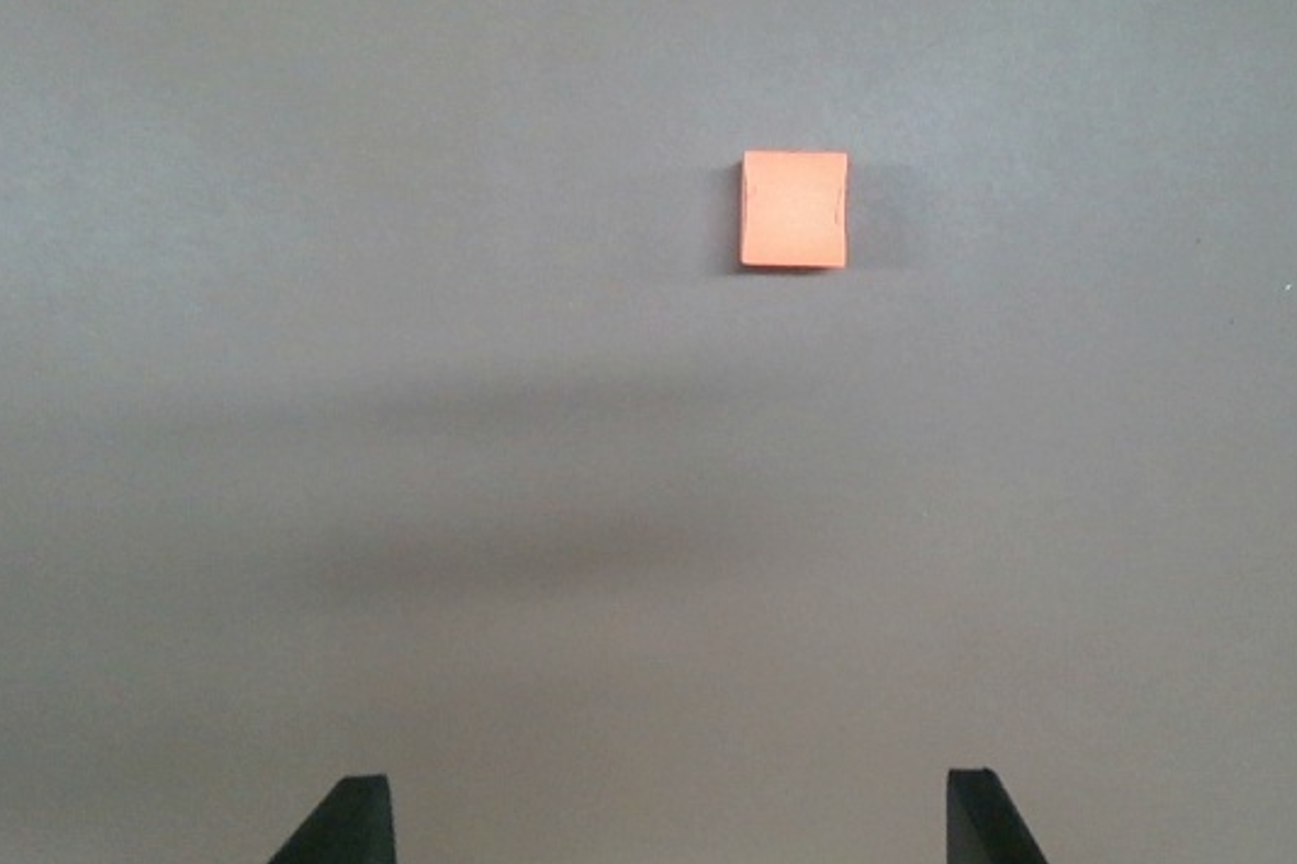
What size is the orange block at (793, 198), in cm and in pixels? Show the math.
Real size ≈ 6.4 cm
Edges: (792, 266), (795, 152)
Size in pixels = √((795 - 792)² + (266 - 152)²) = 114 px
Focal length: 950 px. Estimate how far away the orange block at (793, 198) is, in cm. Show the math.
Depth = focal length × real size / size in pixels = 950 × 6.4 / 114 = 53.3 cm
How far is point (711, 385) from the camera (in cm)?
60.5
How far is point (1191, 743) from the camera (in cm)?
64.9
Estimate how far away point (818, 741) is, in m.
0.653
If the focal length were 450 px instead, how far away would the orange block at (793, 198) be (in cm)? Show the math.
Depth = focal length × real size / size in pixels = 450 × 6.4 / 114 = 25.3 cm
